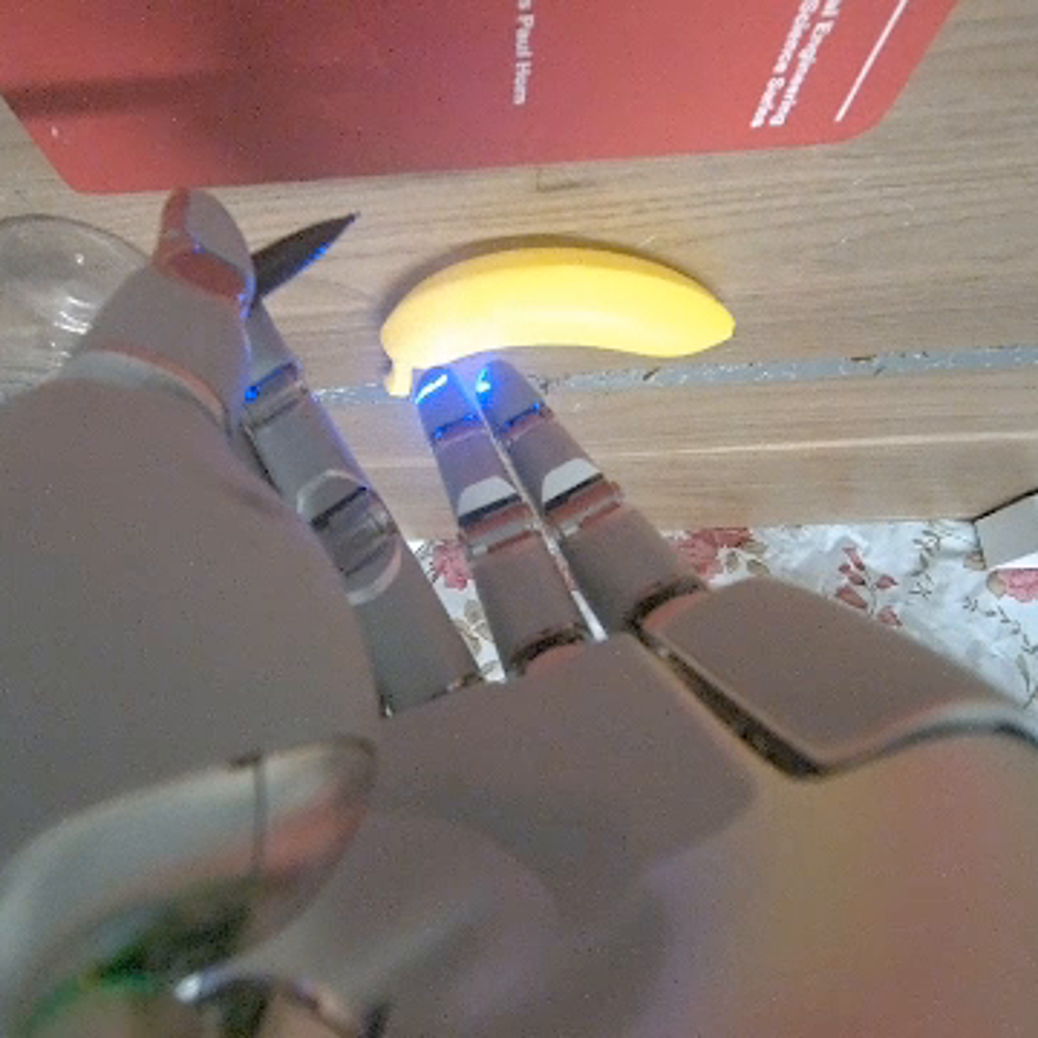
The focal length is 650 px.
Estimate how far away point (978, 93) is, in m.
0.209
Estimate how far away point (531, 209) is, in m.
0.250
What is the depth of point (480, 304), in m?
0.266
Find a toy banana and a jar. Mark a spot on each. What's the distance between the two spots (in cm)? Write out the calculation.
Toy banana: pixel (555, 307), depth ~ 26.5 cm
Jar: pixel (59, 284), depth ~ 26.9 cm
Offset in the image plane ~ 20.6 cm
Depth offset = 26.9 - 26.5 = 0.4 cm
Total distance = sqrt(offset in the image plane**2 + depth offset**2) = sqrt(20.6**2 + 0.4**2) = 20.6 cm
